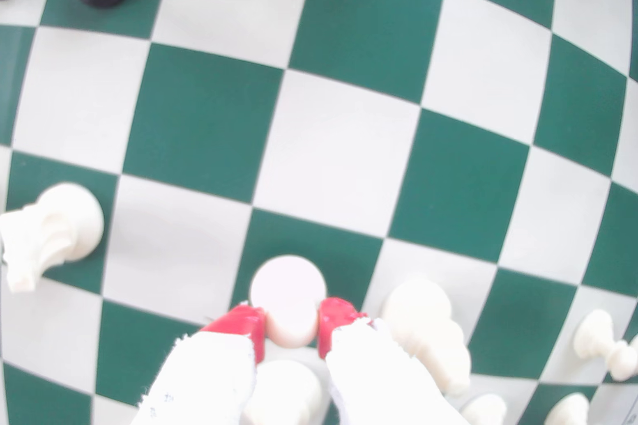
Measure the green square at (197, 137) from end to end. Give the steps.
Real size: about 3.6 cm
Endpoints: (186, 186), (217, 55)
Apparent size = sqrt((217 - 186)^2 + (186 - 55)^2) = 135 px
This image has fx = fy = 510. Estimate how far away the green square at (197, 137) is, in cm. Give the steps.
Depth = focal length * real size / apparent size = 510 * 3.6 / 135 = 13.6 cm
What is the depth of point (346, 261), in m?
0.139
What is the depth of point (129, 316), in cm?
14.4
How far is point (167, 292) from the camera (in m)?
0.142
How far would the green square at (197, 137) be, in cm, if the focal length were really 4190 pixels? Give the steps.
Depth = focal length * real size / apparent size = 4190 * 3.6 / 135 = 111.7 cm
